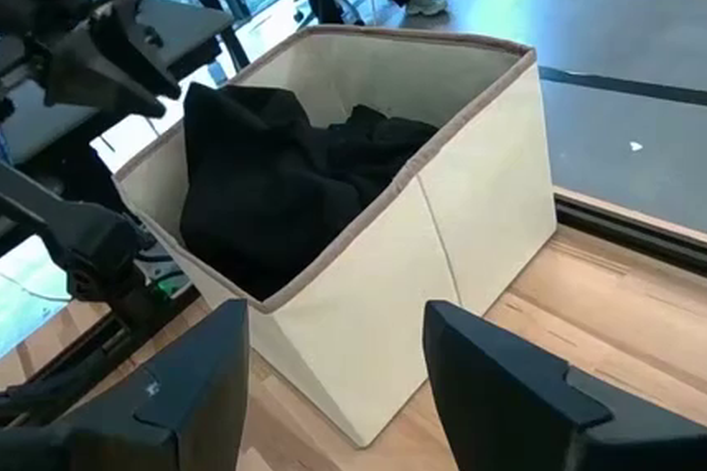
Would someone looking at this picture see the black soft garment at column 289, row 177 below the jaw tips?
no

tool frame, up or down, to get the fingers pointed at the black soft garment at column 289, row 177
down

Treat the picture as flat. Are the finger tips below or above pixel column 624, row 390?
above

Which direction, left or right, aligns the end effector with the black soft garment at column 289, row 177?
left

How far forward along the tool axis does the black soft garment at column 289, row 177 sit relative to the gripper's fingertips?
33.4 cm

